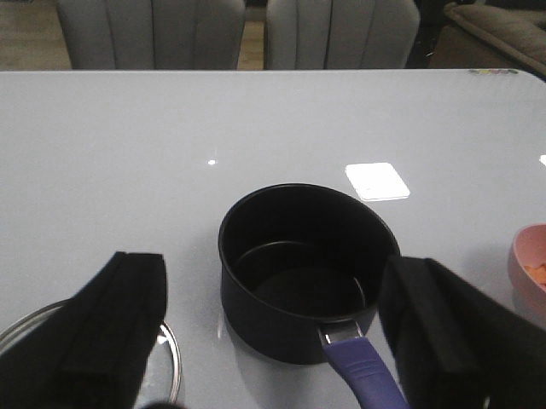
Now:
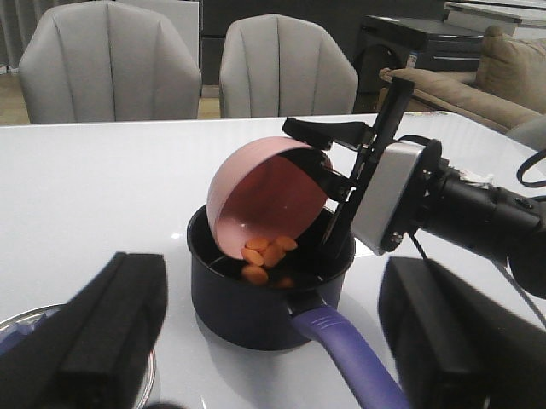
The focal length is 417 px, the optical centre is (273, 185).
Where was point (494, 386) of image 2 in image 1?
on the gripper
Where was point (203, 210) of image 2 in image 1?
[239, 204]
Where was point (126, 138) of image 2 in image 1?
[163, 91]
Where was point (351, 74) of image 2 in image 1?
[411, 11]
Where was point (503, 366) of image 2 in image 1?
on the gripper
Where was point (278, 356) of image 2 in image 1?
[306, 370]
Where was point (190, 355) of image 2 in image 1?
[217, 361]
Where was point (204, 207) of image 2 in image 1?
[238, 201]
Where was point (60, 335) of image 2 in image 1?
on the gripper
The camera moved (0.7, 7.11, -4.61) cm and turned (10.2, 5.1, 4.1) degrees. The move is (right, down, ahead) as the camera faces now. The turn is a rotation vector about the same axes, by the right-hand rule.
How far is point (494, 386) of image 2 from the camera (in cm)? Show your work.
In image 1: it moves with the camera, so can't triangulate
Estimated depth ~ 7.1 cm
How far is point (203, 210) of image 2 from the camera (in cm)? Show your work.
In image 1: (239, 204)
Lens distortion: small
Without the rotation = (239, 204) rotated by (-10.2, -5.1, -4.1) degrees = (204, 284)
Parallax in y = 284 - 210 = 74 px
Pixels from centre = 284 - 185 = 99 px
Depth = (focal length * move down - pixels from centre * move ahead) / parallax = (417 * 7.11 - 99 * (-4.61)) / 74 = (2964.87 - (-456.39)) / 74 = 3421.26 / 74 = 46.2 cm
